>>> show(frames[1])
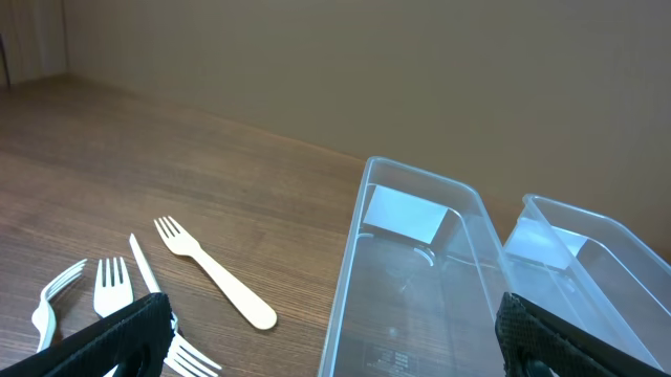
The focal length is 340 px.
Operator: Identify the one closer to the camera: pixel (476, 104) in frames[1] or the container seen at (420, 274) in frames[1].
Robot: the container seen at (420, 274) in frames[1]
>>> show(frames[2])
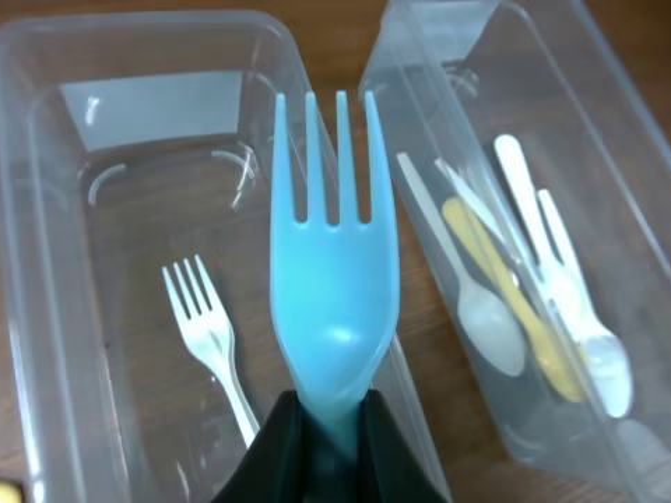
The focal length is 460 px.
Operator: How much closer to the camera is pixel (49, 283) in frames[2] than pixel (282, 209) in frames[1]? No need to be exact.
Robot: 25 centimetres
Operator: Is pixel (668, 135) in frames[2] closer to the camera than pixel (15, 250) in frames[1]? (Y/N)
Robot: N
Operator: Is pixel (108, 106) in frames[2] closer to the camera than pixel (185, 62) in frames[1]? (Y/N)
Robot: Y
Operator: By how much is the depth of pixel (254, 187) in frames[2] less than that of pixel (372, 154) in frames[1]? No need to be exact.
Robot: 33 centimetres
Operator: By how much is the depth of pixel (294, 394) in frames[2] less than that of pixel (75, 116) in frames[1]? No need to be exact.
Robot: 40 centimetres
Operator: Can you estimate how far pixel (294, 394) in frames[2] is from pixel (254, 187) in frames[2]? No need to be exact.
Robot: 22 centimetres
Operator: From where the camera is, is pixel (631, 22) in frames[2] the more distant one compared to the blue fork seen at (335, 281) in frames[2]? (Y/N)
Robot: Y
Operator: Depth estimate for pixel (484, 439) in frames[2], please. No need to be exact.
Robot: 28 centimetres
